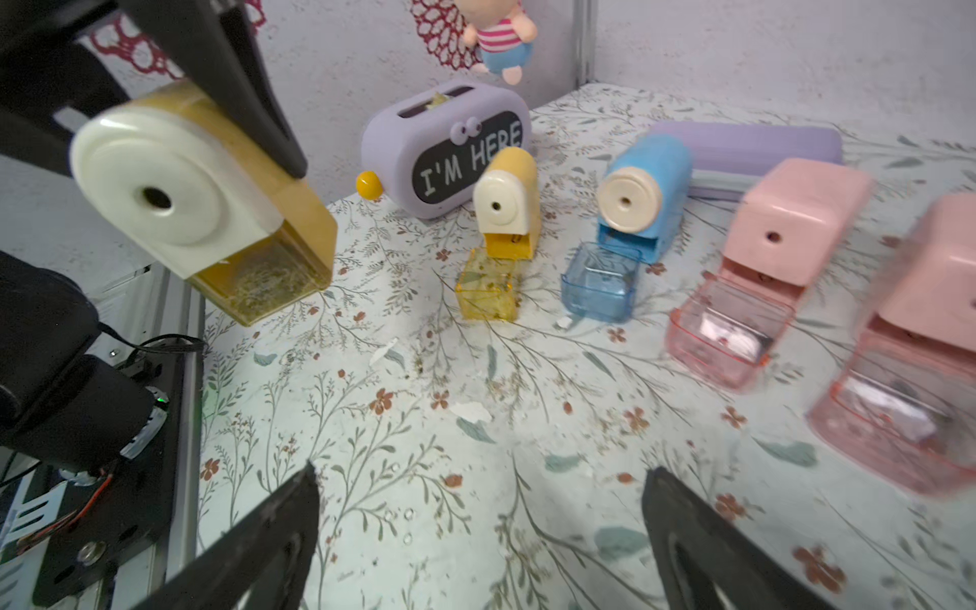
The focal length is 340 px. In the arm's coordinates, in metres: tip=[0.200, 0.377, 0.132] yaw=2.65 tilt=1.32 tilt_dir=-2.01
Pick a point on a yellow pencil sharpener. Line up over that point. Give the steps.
Yellow pencil sharpener: at (173, 201)
Going straight down, the gripper lands at: (531, 592)
Offset right in the image ≈ -0.095 m
Offset up in the image ≈ 0.069 m
Image right, in the arm's axes = (cos(yaw), sin(yaw)) = (cos(2.65), sin(2.65)) = (-0.882, 0.472)
Image up, in the arm's axes = (-sin(yaw), cos(yaw)) = (-0.472, -0.882)
Move = offset right × image right + offset up × image up = -0.095 × (-0.882, 0.472) + 0.069 × (-0.472, -0.882) = (0.051, -0.106) m
Target = tip + move = (0.200, 0.377) + (0.051, -0.106) = (0.251, 0.271) m
Distance to move = √(0.051² + (-0.106)²) = 0.118 m
Lined up before moving (within 0.02 m)? 0.118 ≥ 0.02, so no
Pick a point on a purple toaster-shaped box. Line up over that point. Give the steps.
Purple toaster-shaped box: at (449, 148)
Going straight down, the gripper lands at: (531, 592)
Offset right in the image ≈ -0.046 m
Offset up in the image ≈ 0.349 m
Image right, in the arm's axes = (cos(yaw), sin(yaw)) = (cos(2.65), sin(2.65)) = (-0.882, 0.472)
Image up, in the arm's axes = (-sin(yaw), cos(yaw)) = (-0.472, -0.882)
Move = offset right × image right + offset up × image up = -0.046 × (-0.882, 0.472) + 0.349 × (-0.472, -0.882) = (-0.124, -0.330) m
Target = tip + move = (0.200, 0.377) + (-0.124, -0.330) = (0.076, 0.047) m
Distance to move = √((-0.124)² + (-0.330)²) = 0.353 m
Lined up before moving (within 0.02 m)? 0.353 ≥ 0.02, so no
